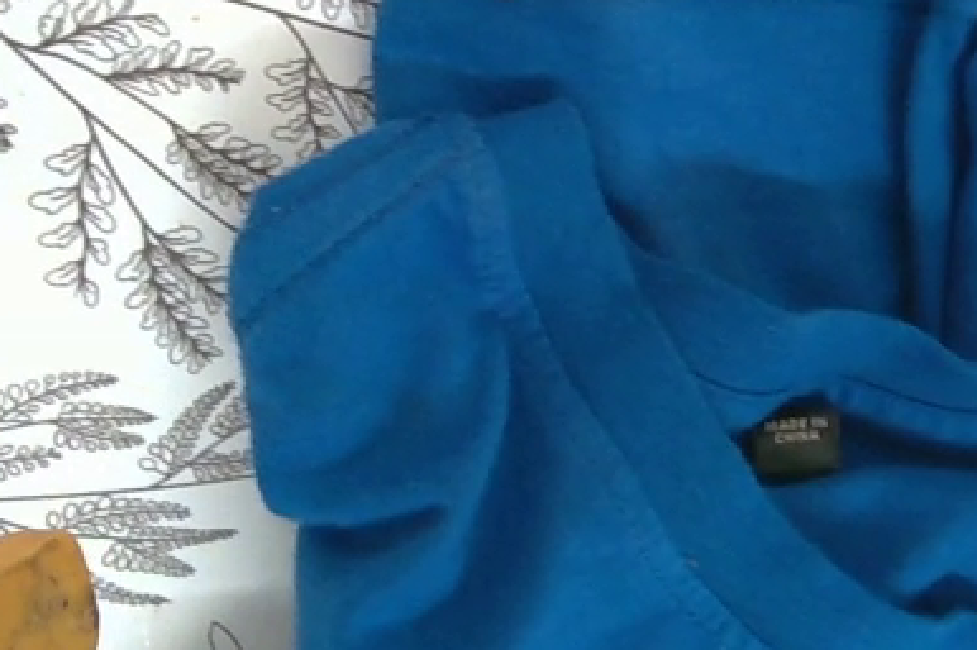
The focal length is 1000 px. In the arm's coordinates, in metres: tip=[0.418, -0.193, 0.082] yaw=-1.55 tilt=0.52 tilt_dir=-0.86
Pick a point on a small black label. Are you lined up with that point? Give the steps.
Small black label: at (796, 436)
Going straight down, the gripper lands at: (437, 418)
Gap right in the image: about 0.062 m
Gap up in the image: about -0.013 m
Image right, in the arm's axes = (cos(yaw), sin(yaw)) = (cos(-1.55), sin(-1.55)) = (0.021, -1.000)
Image up, in the arm's axes = (-sin(yaw), cos(yaw)) = (1.000, 0.021)
Move = gap right * image right + gap up * image up = 0.062 * (0.021, -1.000) + (-0.013) * (1.000, 0.021) = (-0.012, -0.062) m
Target = tip + move = (0.418, -0.193) + (-0.012, -0.062) = (0.406, -0.255) m
Distance to move = sqrt((-0.012)^2 + (-0.062)^2) = 0.063 m
Lined up (within 0.02 m)? 0.063 >= 0.02, so no
